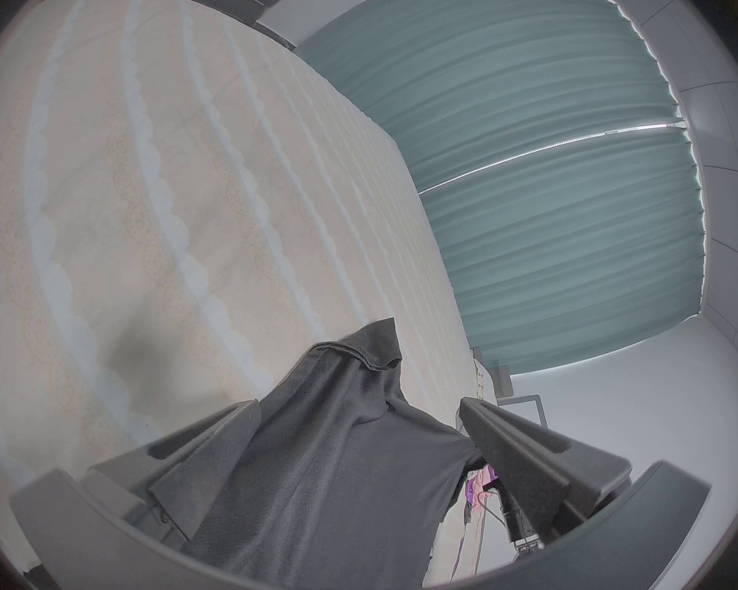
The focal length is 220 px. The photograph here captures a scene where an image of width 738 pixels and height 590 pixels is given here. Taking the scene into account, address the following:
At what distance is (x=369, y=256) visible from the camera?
1.097 ft

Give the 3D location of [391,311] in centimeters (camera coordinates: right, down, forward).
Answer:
(3.7, 2.7, 35.5)

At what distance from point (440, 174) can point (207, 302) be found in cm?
155.0

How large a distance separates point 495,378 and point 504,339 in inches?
13.97

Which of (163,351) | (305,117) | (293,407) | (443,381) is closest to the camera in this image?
(163,351)

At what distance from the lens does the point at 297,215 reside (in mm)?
211

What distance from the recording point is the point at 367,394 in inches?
8.76

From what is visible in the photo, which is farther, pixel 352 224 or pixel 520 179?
pixel 520 179

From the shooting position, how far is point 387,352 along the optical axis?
0.811 ft

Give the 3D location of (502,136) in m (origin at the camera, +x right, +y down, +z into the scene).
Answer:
(0.846, -0.993, 1.063)

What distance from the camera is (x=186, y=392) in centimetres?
9.0

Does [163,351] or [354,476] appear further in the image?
[354,476]

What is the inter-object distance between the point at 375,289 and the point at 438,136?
142.4 centimetres

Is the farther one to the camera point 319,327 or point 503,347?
point 503,347

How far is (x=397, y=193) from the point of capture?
660 mm

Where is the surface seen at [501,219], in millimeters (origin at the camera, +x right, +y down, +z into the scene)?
(883, -501, 1287)

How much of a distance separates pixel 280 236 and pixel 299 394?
0.136 m

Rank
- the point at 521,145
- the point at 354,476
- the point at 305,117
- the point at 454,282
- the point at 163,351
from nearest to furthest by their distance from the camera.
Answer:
the point at 163,351 → the point at 354,476 → the point at 305,117 → the point at 521,145 → the point at 454,282

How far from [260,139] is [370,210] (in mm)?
238

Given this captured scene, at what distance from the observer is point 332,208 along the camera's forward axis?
0.906 feet

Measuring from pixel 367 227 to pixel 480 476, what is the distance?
91.5cm

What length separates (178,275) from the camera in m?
0.102

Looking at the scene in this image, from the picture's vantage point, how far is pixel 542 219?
117.6 cm
